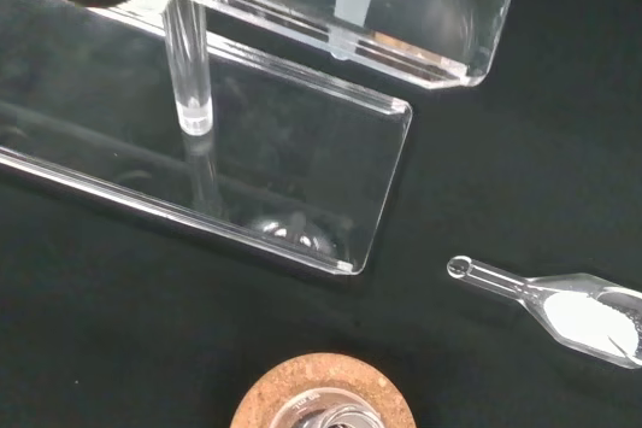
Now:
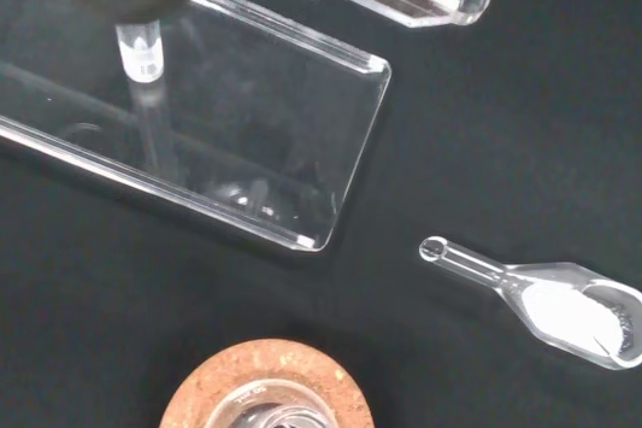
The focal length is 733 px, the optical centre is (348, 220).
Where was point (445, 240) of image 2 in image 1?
[469, 258]
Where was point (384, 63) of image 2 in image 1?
[406, 104]
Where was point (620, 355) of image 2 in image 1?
[637, 355]
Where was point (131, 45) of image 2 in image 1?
[186, 104]
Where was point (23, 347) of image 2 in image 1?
[105, 371]
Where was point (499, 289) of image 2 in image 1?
[521, 301]
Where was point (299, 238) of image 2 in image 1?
[339, 263]
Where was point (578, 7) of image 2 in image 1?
[578, 41]
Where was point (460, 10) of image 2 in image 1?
[468, 74]
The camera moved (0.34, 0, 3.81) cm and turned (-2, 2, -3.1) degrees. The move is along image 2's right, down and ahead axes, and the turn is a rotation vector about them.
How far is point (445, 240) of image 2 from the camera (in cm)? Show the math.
Same point in image 1: (469, 258)
Lens distortion: small
Corrected for the turn = (469, 258) rotated by (2, -2, 3.1) degrees = (441, 238)
Shift in x = 441 - 445 = -4 px, too small to triangulate
Depth ≈ 32.2 cm
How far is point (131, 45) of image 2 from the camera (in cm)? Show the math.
Same point in image 1: (186, 104)
Lens distortion: small
Corrected for the turn = (186, 104) rotated by (2, -2, 3.1) degrees = (165, 67)
Shift in x = 165 - 131 = 34 px
Pixels from centre = 165 - 348 = -183 px
Depth = (focal length * move right - pixels from centre * move ahead) / shift = (733 * 0.34 - (-183) * 3.81) / 34 = (249.22 - (-697.23)) / 34 = 946.45 / 34 = 27.8 cm
